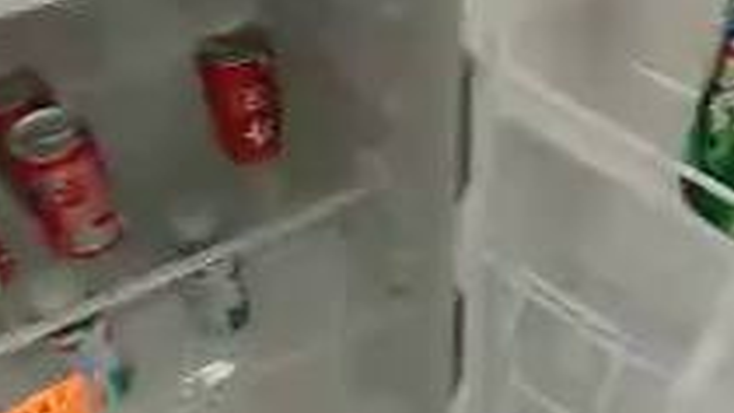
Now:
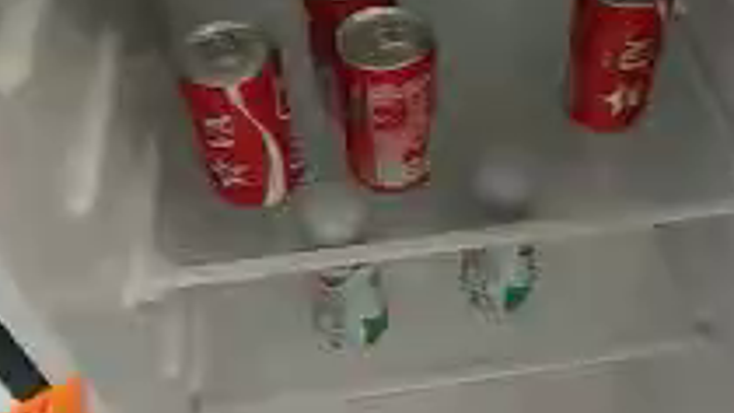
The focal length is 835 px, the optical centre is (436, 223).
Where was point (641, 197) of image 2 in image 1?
[297, 204]
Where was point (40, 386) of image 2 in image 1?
out of view
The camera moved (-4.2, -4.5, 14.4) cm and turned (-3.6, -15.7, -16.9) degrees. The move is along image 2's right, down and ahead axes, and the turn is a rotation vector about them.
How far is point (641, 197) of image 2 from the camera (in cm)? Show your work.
In image 1: (297, 204)
Lens distortion: small
With the camera's turn undone = (297, 204) rotated by (3.6, 15.7, 16.9) degrees = (543, 146)
Parallax in x = 543 − 641 = -98 px
Pixels from centre = 543 − 436 = 107 px
Depth = (focal length × move right − pixels from centre × move ahead) / parallax = (835 × (-4.2) − 107 × 14.4) / (-98) = (-3507 − 1540.8) / (-98) = -5047.8 / (-98) = 51.5 cm
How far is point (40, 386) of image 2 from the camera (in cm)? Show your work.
In image 1: out of view, so can't triangulate
Depth ≈ 39.7 cm
